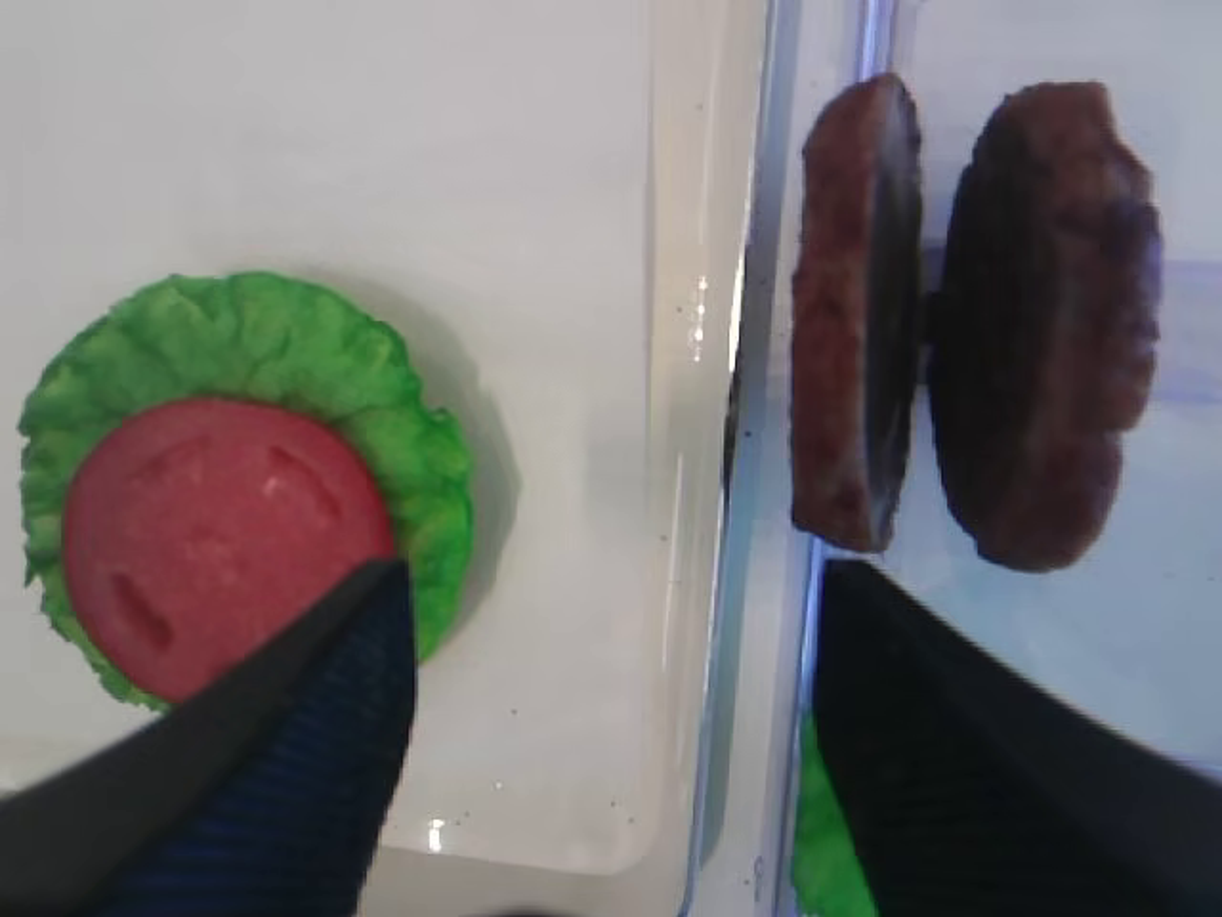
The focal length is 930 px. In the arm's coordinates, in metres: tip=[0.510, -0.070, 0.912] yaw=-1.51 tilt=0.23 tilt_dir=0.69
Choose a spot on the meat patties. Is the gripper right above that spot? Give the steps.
Meat patties: at (965, 325)
Going straight down, the gripper lands at: (676, 434)
Gap right in the image ≈ 0.062 m
Gap up in the image ≈ 0.032 m
Image right, in the arm's axes = (cos(yaw), sin(yaw)) = (cos(-1.51), sin(-1.51)) = (0.061, -0.998)
Image up, in the arm's axes = (-sin(yaw), cos(yaw)) = (0.998, 0.061)
Move = gap right * image right + gap up * image up = 0.062 * (0.061, -0.998) + 0.032 * (0.998, 0.061) = (0.036, -0.060) m
New position = tip + move = (0.510, -0.070) + (0.036, -0.060) = (0.546, -0.130) m
Distance to move = sqrt(0.036^2 + (-0.060)^2) = 0.070 m
Lined up (within 0.02 m)? 0.070 >= 0.02, so no
